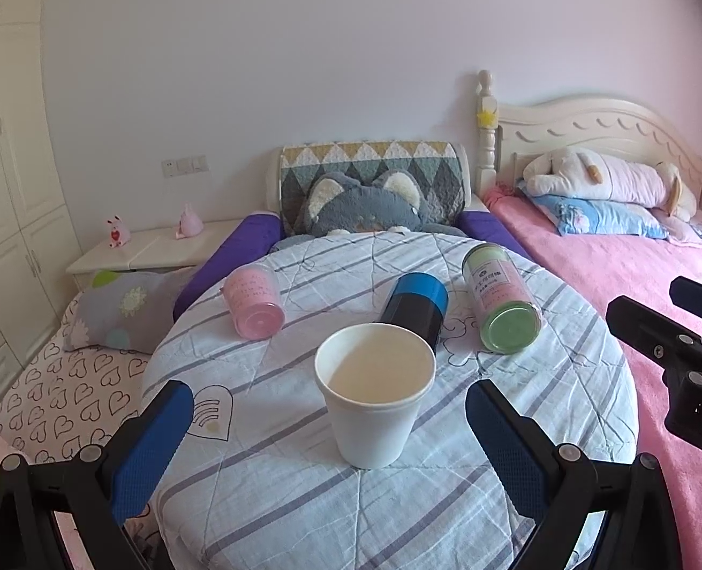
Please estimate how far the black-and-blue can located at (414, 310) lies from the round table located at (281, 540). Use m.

0.216

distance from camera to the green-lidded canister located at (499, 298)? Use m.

0.293

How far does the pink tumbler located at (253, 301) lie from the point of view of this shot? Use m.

0.330

